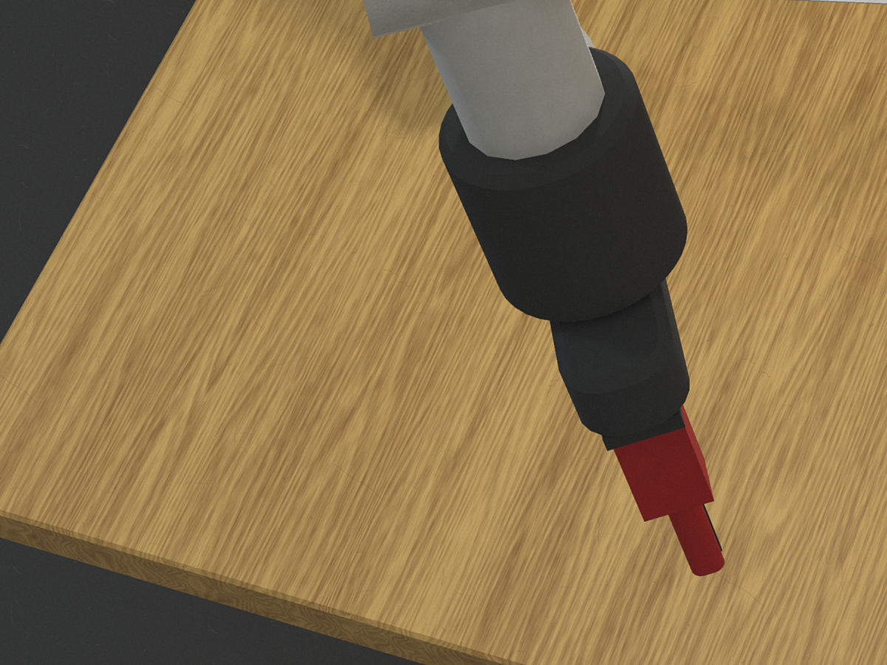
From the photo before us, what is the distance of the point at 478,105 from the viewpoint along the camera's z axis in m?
0.747

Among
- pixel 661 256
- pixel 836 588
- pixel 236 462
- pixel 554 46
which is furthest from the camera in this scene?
pixel 236 462

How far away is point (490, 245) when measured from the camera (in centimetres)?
78.2

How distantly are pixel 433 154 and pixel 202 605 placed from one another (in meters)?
0.828

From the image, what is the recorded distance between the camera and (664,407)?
78.3cm

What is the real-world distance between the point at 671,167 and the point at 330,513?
0.250 meters

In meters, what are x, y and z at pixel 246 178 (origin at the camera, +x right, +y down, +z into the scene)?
(-0.101, -0.079, 1.416)

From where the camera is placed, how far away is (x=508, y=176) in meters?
0.754

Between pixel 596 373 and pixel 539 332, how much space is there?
0.557 meters

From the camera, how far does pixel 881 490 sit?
4.120ft

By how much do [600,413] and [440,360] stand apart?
554mm

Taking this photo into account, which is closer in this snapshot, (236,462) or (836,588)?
(836,588)

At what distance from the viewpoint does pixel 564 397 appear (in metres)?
1.311

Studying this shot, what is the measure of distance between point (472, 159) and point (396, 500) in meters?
0.545

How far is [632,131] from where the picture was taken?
0.759 meters

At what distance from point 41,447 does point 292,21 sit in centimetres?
28.1

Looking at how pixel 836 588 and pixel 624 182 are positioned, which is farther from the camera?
pixel 836 588

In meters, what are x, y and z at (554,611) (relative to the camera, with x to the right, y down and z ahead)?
(0.050, 0.126, 1.246)

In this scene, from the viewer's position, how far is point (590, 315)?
2.581 feet

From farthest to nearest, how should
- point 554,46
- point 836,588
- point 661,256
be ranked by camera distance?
point 836,588 → point 661,256 → point 554,46

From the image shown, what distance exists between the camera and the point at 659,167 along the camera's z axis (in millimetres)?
778

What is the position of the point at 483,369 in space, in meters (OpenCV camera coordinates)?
(0.019, 0.018, 1.327)

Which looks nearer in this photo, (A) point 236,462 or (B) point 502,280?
(B) point 502,280
